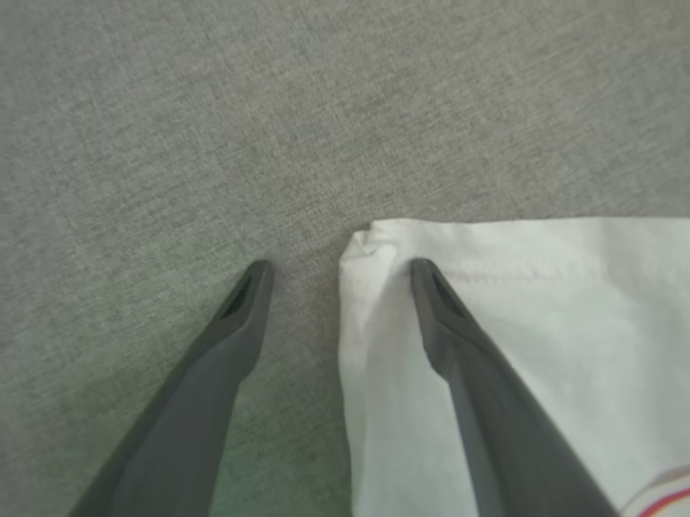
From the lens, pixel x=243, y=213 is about 8.9 cm away.
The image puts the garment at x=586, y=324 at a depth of 10.1 cm.
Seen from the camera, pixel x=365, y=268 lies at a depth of 9.2 cm.
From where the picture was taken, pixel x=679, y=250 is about 9.9 cm away.
